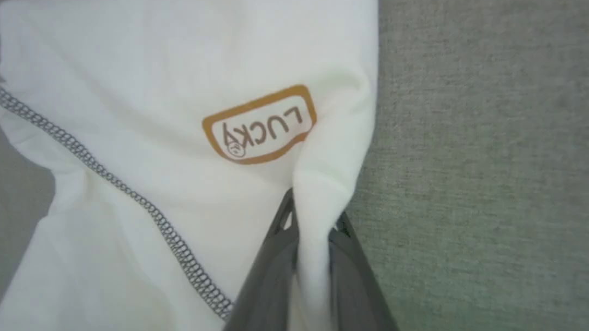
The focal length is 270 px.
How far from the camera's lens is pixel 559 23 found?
75mm

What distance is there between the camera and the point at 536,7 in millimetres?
78

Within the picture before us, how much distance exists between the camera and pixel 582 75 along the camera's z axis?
0.072 meters

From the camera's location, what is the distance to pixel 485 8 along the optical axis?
0.084 m

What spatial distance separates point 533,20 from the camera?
0.078 meters

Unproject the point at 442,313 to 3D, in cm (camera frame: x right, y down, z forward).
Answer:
(5.2, 5.2, 8.9)

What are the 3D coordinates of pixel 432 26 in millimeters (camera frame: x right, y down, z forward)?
(48, -48, 91)

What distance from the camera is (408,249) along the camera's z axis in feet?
0.301

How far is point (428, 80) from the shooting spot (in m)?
0.091

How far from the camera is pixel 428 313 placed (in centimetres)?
9.1

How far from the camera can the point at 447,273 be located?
0.289 feet

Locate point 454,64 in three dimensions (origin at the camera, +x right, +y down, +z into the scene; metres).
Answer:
(0.054, -0.034, 0.088)
